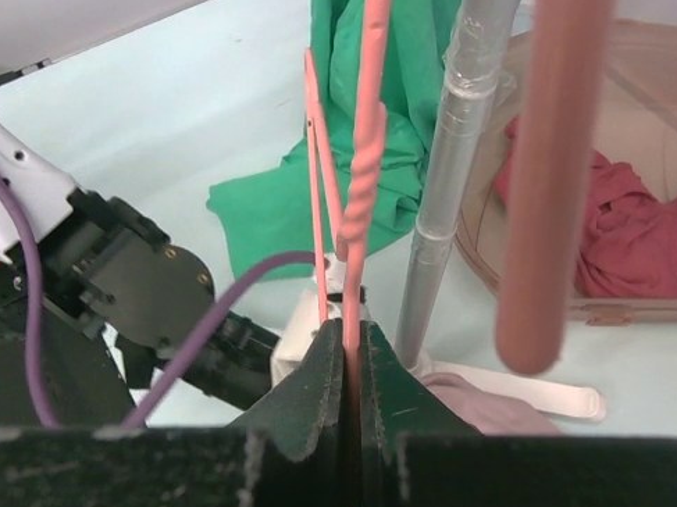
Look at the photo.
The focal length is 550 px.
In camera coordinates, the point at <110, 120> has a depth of 70 centimeters.
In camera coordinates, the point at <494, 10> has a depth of 19 centimeters.
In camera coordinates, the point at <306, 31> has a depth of 78 centimeters.
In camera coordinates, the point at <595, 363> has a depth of 52 centimeters.
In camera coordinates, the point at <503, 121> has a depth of 64 centimeters.
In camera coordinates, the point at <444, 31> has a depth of 52 centimeters.
